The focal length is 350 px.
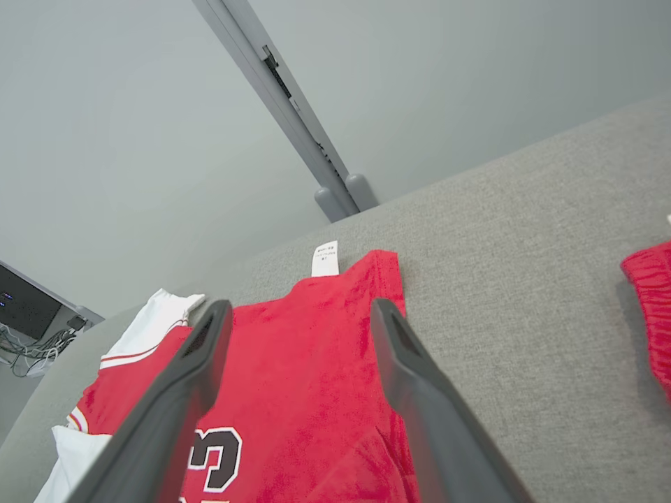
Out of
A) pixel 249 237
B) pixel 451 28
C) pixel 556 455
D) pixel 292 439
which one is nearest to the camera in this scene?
pixel 556 455

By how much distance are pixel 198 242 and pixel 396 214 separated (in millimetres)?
635

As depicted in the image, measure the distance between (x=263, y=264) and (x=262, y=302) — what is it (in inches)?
3.57

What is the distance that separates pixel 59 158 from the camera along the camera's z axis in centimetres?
68.1

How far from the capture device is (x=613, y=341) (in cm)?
17.8

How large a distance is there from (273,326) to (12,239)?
0.99 metres

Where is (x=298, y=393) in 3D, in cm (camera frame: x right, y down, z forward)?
(-2.6, 10.0, 23.4)

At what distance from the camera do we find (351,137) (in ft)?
2.08

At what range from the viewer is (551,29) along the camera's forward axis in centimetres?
51.1

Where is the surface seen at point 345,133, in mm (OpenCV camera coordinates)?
(15, -207, 628)

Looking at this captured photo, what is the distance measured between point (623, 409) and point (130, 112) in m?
0.76

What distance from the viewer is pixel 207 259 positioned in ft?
2.87

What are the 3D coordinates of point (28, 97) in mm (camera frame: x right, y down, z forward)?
(-579, -295, 595)

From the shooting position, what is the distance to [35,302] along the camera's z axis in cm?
162.3

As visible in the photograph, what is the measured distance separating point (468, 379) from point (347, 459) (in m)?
0.08

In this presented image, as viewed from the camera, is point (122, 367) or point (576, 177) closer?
point (576, 177)

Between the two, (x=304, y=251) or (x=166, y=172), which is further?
(x=166, y=172)

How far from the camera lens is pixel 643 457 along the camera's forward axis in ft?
0.48

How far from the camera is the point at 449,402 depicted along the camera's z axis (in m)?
0.07

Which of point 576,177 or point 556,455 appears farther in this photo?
point 576,177

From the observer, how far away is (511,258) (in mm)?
240

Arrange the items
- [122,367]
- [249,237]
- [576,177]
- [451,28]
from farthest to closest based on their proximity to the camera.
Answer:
[249,237]
[451,28]
[122,367]
[576,177]

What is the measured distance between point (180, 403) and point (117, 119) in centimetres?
73.3
